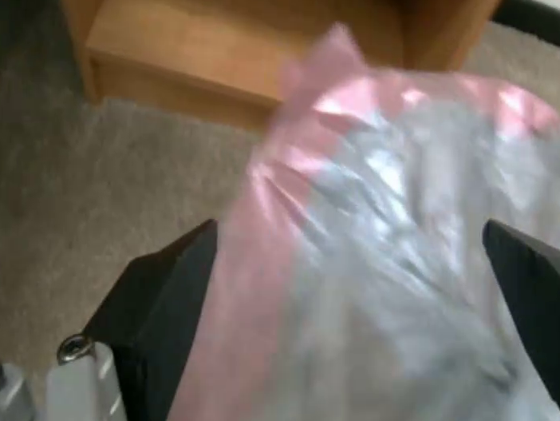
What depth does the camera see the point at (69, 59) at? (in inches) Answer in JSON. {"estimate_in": 20.5}
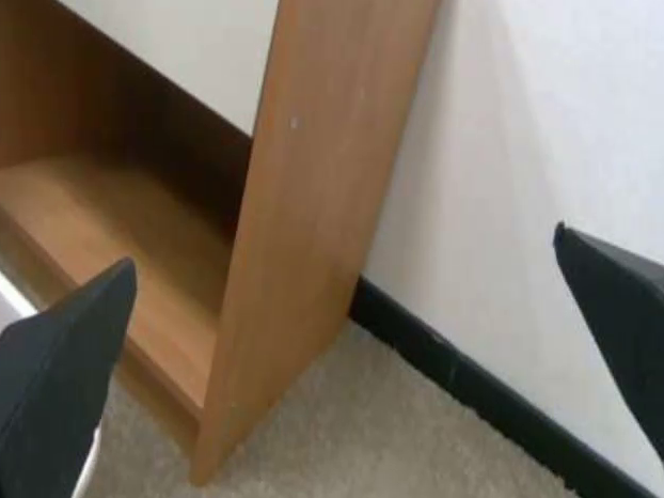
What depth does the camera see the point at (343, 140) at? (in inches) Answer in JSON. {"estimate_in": 19.4}
